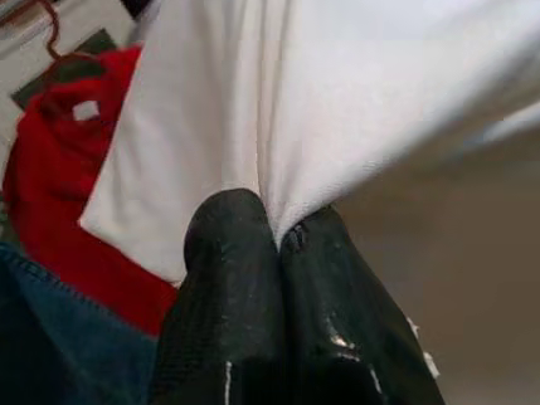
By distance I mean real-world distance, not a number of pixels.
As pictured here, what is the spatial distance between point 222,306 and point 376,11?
69mm

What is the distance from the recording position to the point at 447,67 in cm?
8.5

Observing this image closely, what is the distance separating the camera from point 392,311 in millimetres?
70

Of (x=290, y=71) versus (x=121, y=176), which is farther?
(x=121, y=176)

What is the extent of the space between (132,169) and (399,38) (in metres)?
0.144

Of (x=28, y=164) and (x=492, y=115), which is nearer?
(x=492, y=115)

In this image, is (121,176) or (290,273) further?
(121,176)

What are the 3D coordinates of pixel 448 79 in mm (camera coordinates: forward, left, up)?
(84, -28, 20)

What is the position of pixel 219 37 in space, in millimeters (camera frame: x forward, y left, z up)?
(160, 16, 53)

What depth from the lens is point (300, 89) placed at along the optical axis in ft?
0.307

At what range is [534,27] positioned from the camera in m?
0.083

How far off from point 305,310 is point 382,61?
49 millimetres

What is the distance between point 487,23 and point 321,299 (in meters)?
0.056

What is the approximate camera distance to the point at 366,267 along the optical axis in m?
0.074

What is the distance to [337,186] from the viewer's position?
0.267ft

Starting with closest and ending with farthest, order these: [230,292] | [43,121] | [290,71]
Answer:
1. [230,292]
2. [290,71]
3. [43,121]

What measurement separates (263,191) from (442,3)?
0.050 m

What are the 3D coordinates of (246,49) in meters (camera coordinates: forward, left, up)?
(0.115, 0.006, 0.035)

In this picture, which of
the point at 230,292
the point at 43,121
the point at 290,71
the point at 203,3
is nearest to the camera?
the point at 230,292

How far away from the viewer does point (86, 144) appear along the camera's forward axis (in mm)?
519

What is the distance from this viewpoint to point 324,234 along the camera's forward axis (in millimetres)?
75

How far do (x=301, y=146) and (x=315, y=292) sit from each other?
1.13 inches

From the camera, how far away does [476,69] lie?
0.271ft
